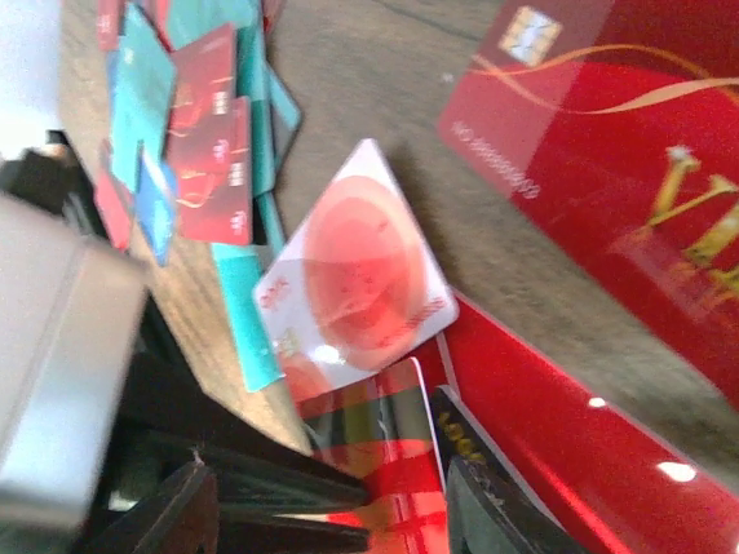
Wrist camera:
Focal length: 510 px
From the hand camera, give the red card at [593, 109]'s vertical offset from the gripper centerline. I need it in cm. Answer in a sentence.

Viewed through the wrist-mounted camera, the red card at [593, 109] is displaced vertically from the gripper's boresight by 6.6 cm up.

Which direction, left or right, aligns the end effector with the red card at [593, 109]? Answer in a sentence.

Aligning the TCP with the red card at [593, 109] requires a shift to the right.

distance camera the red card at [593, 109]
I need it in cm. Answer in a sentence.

In camera coordinates, the red card at [593, 109] has a depth of 9.0 cm.

